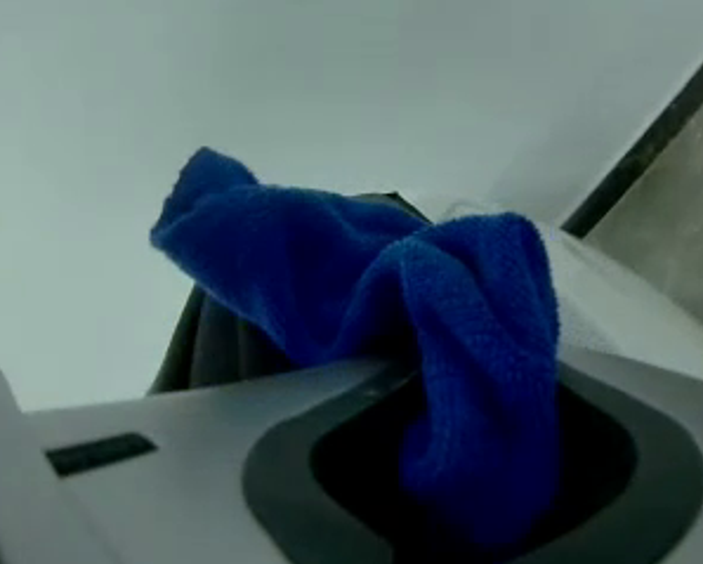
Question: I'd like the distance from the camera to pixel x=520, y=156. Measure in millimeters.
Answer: 462 mm

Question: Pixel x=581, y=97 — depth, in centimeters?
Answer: 37.5 cm

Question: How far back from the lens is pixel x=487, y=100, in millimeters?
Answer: 396 mm

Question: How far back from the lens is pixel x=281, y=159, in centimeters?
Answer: 49.1 cm

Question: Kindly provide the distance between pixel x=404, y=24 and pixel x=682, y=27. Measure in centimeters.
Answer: 41.9 cm

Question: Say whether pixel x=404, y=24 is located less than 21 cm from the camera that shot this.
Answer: no

